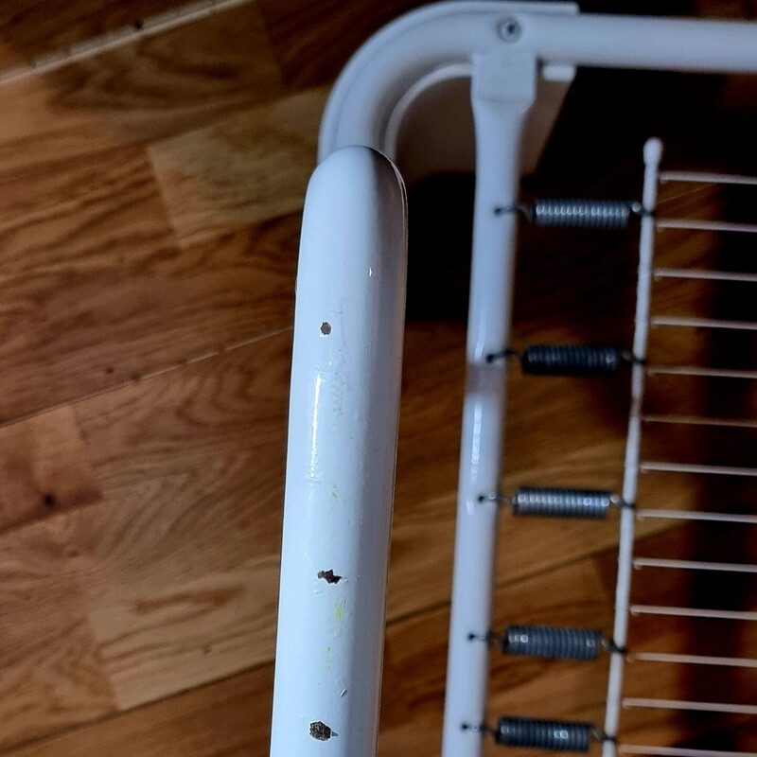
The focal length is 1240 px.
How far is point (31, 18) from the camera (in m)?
0.824
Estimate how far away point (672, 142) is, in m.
0.826
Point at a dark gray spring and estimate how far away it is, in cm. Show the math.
Location: (581, 213)
Endpoints: (528, 213), (630, 214)
Apparent size = sqrt((630 - 528)^2 + (214 - 213)^2) = 102 px
Physical size ≈ 5.3 cm
Depth = focal length * physical size / apparent size = 1240 * 5.3 / 102 = 64.4 cm
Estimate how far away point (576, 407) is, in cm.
82.0
